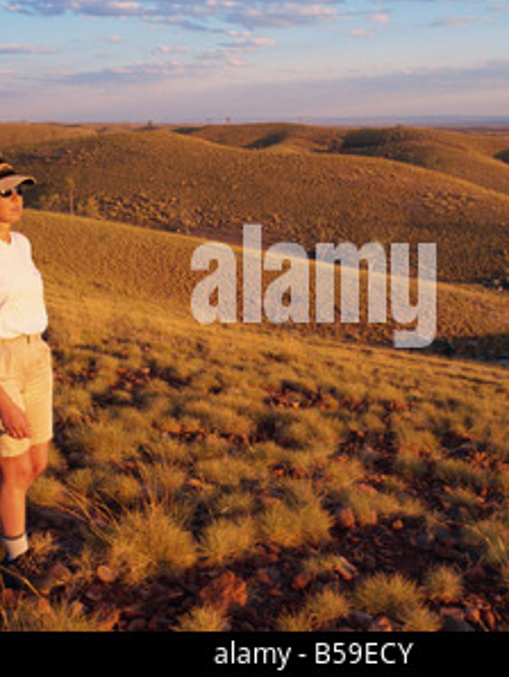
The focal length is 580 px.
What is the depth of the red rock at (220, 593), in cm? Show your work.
Endpoints: (198, 593), (248, 593)
Physical size ≈ 33.0 cm
Apparent size = 248 - 198 = 50 px
Distance from the camera = focal length · physical size / apparent size = 580 · 33.0 / 50 = 382.8 cm
